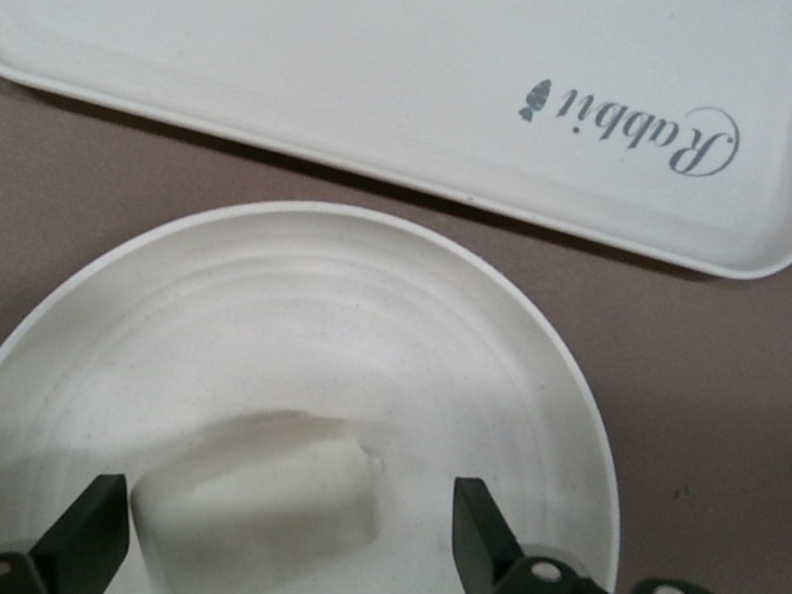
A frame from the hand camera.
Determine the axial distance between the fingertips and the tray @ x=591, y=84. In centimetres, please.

4.8 cm

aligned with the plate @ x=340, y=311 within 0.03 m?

no

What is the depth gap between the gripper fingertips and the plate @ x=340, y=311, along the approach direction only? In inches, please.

0.9 in

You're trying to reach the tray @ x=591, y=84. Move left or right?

right

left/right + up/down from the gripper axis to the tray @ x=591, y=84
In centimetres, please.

right: 10.3 cm and up: 13.2 cm

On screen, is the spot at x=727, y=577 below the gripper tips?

yes

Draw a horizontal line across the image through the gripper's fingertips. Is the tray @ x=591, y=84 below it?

no

